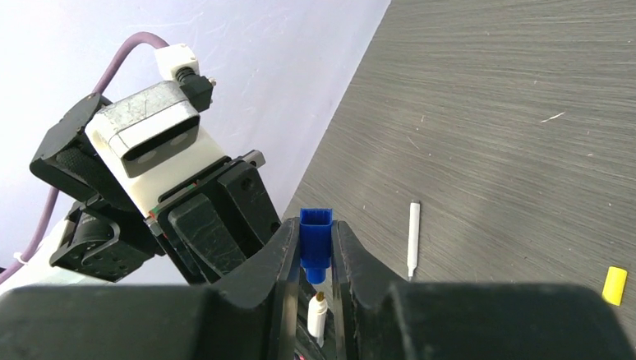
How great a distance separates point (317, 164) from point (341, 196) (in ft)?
0.406

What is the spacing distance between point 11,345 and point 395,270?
488 millimetres

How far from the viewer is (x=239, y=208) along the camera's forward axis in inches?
7.94

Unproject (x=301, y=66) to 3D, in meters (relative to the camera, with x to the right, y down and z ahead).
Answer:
(-0.034, -0.233, 0.738)

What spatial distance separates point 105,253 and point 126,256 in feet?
0.051

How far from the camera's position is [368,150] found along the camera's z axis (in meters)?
0.619

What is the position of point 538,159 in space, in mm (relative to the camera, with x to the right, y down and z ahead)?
(242, -23, 384)

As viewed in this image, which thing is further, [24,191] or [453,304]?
[24,191]

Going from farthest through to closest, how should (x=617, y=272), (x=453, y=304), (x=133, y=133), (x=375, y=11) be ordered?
(x=375, y=11)
(x=617, y=272)
(x=133, y=133)
(x=453, y=304)

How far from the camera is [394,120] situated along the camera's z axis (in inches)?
23.25

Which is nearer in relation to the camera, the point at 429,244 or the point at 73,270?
the point at 73,270

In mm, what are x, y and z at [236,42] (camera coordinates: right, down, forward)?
(-152, -257, 666)

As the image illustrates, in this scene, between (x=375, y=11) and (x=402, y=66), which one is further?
(x=375, y=11)

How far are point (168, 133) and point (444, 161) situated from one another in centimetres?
39.6

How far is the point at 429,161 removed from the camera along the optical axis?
504mm

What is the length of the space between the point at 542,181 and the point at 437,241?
139 millimetres

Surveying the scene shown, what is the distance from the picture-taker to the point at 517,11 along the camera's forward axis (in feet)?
1.537

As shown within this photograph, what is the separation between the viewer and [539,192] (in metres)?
0.371

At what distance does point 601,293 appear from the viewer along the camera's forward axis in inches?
11.89

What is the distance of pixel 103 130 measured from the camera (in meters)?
0.164

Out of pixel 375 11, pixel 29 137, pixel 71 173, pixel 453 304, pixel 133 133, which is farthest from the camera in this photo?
pixel 375 11

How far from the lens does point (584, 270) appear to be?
31.7 centimetres

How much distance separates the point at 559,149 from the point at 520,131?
0.051 m
